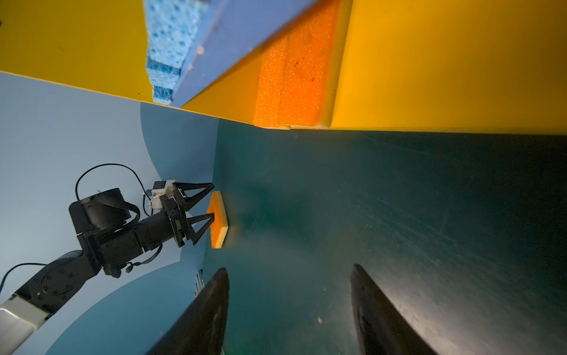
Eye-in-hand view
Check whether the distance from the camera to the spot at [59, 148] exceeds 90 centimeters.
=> no
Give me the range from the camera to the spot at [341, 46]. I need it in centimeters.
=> 18.0 centimeters from the camera.
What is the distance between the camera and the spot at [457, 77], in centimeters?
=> I'd say 11.5 centimeters.
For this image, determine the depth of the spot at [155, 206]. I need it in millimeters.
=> Looks like 380 millimeters.
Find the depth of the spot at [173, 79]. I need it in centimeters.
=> Close to 12.4 centimeters.
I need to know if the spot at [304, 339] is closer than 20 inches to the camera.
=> yes
